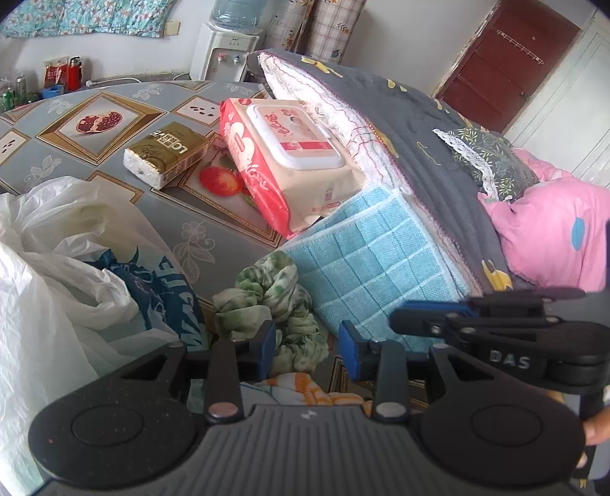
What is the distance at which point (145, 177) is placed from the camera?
230 millimetres

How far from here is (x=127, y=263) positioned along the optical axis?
13.3cm

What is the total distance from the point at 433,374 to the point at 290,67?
45.4 cm

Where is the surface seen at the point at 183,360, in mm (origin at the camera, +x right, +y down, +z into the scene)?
(-42, 34, 86)

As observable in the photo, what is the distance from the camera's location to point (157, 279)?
0.481 ft

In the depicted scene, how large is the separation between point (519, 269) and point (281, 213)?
0.37 metres

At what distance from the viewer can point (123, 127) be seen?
0.27m

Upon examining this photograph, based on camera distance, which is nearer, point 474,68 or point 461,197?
point 461,197

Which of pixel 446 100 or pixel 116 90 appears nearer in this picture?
pixel 116 90

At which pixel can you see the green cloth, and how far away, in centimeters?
(272, 301), 19.0 centimeters

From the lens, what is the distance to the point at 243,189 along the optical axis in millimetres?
280

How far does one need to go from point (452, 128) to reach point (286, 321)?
0.71 meters

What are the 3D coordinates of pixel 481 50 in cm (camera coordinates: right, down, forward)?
(160.6, -194.2, 171.9)

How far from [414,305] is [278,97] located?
0.41 m

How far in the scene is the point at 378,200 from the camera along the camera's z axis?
0.27 m

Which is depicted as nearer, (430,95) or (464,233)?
(464,233)

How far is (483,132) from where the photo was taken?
0.50 m

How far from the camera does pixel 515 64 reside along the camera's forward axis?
1.53m
